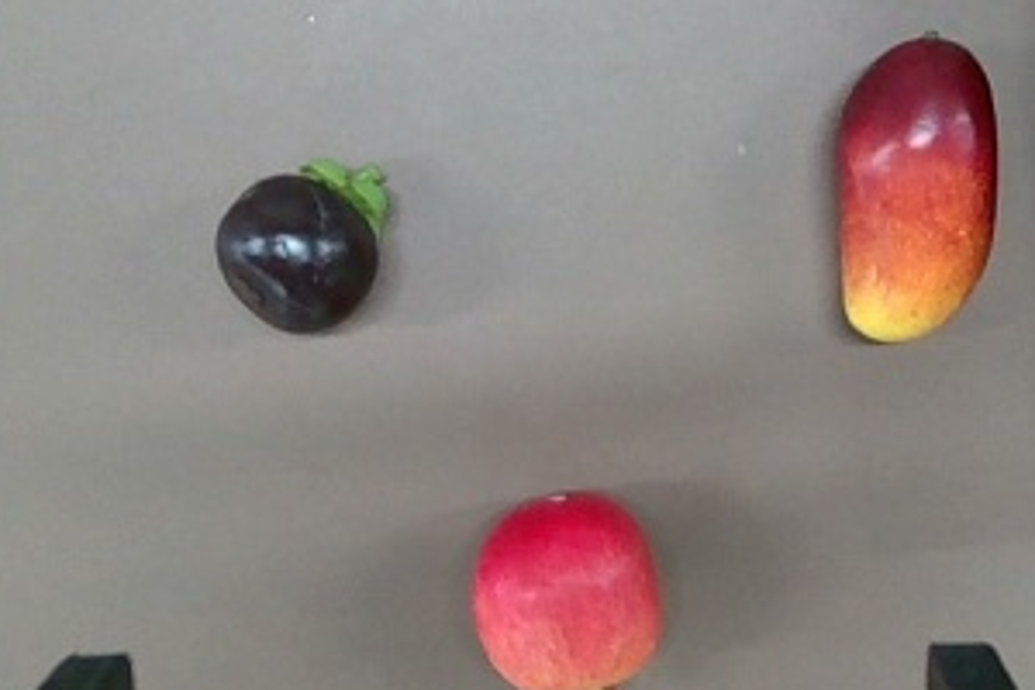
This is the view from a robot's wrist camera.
Q: If the pomegranate at pixel (567, 591) were turned to face the mangosteen at pixel (301, 250), would it be facing to the left or right in the photo?
A: Left.
Q: If the camera image were flipped horizontally, on which side of the mango at pixel (919, 188) would the mangosteen at pixel (301, 250) appear, left or right?
A: Right.
Q: After a 90-degree clockwise rotation of the image, is the pomegranate at pixel (567, 591) positioned below or above the mango at pixel (919, 188)?
A: Above.
